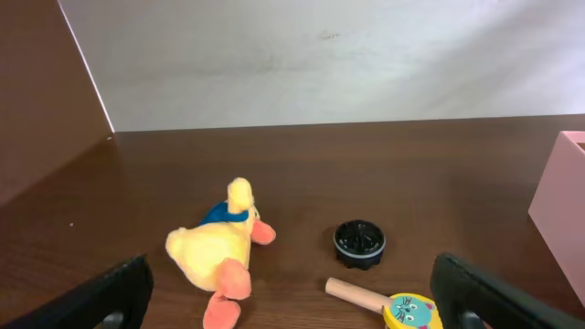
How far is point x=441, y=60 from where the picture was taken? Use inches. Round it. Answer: Maybe 21 inches.
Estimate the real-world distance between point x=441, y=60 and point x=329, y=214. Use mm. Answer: ~369 millimeters
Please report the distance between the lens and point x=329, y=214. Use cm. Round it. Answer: 38 centimeters.
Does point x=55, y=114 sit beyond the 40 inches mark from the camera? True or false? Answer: False
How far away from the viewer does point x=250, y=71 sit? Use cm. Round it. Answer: Roughly 59 centimeters from the viewpoint.
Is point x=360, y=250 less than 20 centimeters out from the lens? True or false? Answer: False
